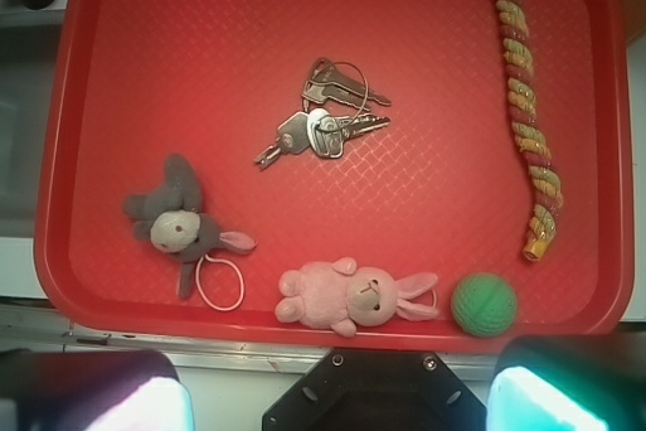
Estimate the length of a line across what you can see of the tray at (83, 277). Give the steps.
Real span ≈ 42.2 cm
Opposite edges: (49, 121), (624, 148)
Span in pixels = √((624 − 49)² + (148 − 121)²) = 576 px
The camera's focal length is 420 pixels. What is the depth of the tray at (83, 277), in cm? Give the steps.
Distance from the camera = focal length × real span ÷ span in pixels = 420 × 42.2 ÷ 576 = 30.8 cm
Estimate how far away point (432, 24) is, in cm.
31.0
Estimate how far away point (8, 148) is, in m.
0.32
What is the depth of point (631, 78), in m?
0.31
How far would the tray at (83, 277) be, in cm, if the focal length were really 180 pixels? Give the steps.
Distance from the camera = focal length × real span ÷ span in pixels = 180 × 42.2 ÷ 576 = 13.2 cm
